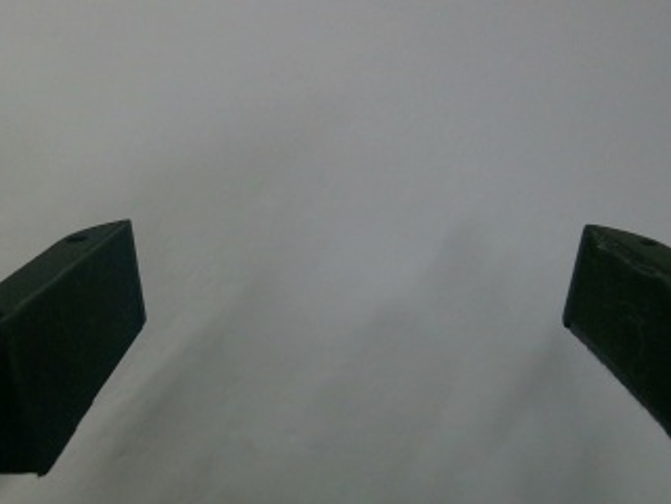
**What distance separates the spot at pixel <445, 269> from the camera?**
5.3 inches

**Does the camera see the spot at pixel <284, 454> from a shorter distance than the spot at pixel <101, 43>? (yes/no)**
Yes

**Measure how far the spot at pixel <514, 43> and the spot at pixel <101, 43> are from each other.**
6.4 inches

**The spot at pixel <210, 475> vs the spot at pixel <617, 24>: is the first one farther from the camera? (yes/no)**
No

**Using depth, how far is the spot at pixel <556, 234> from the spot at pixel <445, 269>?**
1.5 inches

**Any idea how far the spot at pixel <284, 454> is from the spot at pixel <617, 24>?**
8.3 inches

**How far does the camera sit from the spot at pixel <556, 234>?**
5.6 inches

